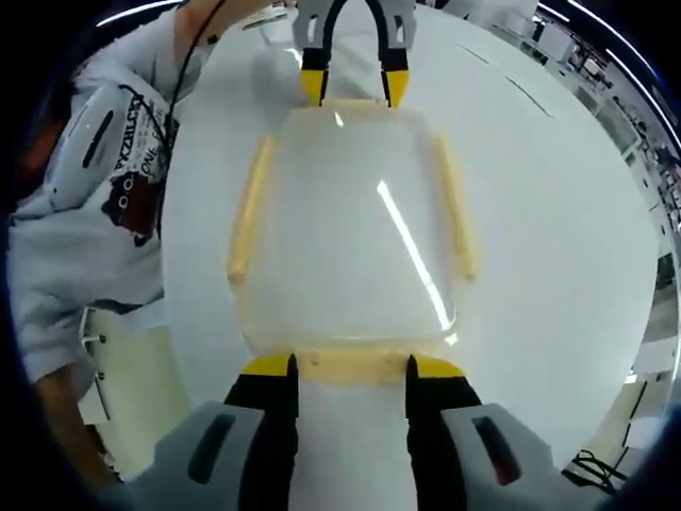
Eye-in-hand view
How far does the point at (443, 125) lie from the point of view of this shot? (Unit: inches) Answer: 7.0 inches.
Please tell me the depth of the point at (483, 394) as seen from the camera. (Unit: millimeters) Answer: 111 millimeters.
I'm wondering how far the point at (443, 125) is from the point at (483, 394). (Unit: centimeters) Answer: 23.2 centimeters.
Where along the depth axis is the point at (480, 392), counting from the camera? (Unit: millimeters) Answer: 111 millimeters.
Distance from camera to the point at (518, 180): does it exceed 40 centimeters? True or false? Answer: False.
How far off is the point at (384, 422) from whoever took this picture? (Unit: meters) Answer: 0.108 meters.
